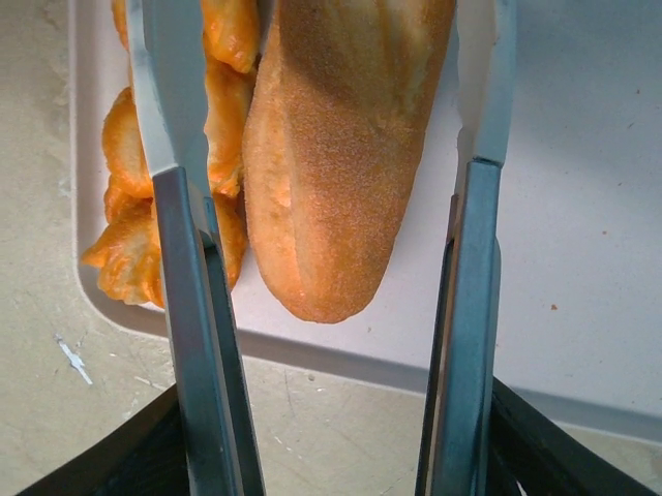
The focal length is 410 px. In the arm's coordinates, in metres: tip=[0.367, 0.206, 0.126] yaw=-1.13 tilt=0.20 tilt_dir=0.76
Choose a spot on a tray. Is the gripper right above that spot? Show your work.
Tray: at (580, 340)
Where the gripper would land: (348, 281)
Offset right in the picture ≈ 0.119 m
Offset up in the picture ≈ -0.050 m
Picture right, in the arm's axes = (cos(yaw), sin(yaw)) = (cos(-1.13), sin(-1.13)) = (0.427, -0.904)
Picture up, in the arm's axes = (-sin(yaw), cos(yaw)) = (0.904, 0.427)
Move = offset right * picture right + offset up * picture up = 0.119 * (0.427, -0.904) + (-0.050) * (0.904, 0.427) = (0.006, -0.129) m
Goal = tip + move = (0.367, 0.206) + (0.006, -0.129) = (0.373, 0.077) m
Length of the move = sqrt(0.006^2 + (-0.129)^2) = 0.129 m
Lined up (within 0.02 m)? 0.129 >= 0.02, so no
